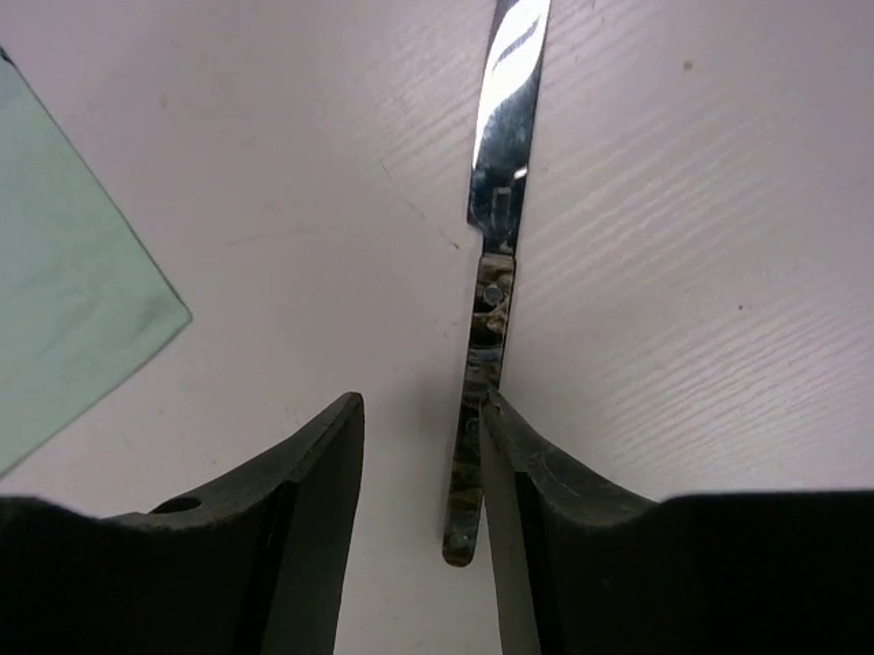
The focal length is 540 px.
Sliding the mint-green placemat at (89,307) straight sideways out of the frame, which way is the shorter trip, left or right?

Left.

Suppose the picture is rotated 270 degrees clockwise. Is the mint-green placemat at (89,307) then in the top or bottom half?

Bottom.

